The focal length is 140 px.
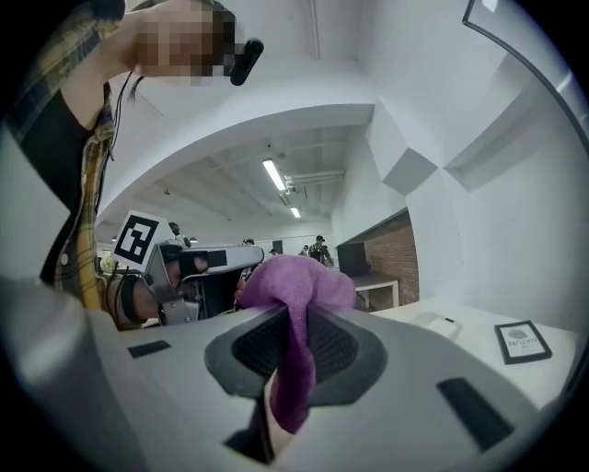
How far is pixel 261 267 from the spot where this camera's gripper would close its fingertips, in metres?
0.033

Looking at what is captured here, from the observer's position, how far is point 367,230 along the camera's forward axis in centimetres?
213.5

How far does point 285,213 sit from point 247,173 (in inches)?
90.19

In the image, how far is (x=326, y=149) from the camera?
2530mm

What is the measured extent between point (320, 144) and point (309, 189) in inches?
70.48

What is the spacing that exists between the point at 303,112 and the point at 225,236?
15.698 ft

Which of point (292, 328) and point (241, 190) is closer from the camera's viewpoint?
point (292, 328)

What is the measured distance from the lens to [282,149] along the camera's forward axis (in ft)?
7.946

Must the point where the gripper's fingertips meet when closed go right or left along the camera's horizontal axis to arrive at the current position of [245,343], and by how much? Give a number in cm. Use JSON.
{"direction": "left", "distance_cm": 2.0}

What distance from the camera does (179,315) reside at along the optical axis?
0.119 meters

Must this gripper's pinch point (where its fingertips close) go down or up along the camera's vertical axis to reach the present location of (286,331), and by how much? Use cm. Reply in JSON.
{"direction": "down", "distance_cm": 2.6}

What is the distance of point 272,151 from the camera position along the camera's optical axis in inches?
95.08

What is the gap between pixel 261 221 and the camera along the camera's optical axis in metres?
4.932

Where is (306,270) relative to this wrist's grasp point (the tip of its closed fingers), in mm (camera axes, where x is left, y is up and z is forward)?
(-14, 22, 1)

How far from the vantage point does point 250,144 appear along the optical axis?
2261mm

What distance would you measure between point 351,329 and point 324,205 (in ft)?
16.889

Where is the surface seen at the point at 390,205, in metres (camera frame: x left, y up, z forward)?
(-0.948, 0.273, 1.252)

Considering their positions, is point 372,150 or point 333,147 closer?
point 372,150

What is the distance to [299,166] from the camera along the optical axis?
3022 millimetres

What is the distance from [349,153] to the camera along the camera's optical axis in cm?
231.7

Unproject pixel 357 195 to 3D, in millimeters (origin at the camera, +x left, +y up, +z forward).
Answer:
(-1047, 629, 2282)

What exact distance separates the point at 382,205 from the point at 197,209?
16.405ft

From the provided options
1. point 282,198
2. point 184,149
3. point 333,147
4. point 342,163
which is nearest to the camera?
point 184,149

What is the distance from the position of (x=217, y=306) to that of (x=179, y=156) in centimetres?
163.7

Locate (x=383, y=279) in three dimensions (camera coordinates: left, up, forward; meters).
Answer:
(-1.059, -0.593, 1.512)

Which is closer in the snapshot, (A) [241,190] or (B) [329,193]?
(A) [241,190]

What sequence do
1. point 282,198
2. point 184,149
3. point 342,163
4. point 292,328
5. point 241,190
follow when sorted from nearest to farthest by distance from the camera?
point 292,328
point 184,149
point 342,163
point 241,190
point 282,198
